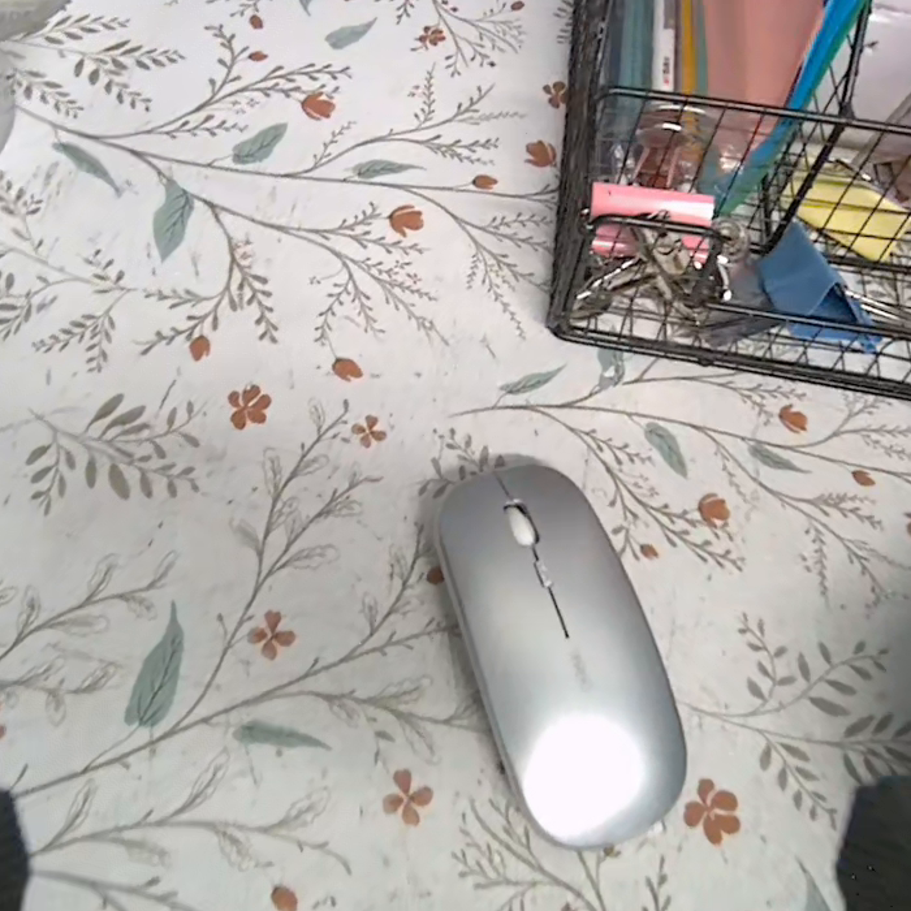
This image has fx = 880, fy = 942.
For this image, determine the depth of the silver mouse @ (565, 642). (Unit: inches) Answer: 10.4 in
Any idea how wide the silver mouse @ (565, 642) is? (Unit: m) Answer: 0.056 m
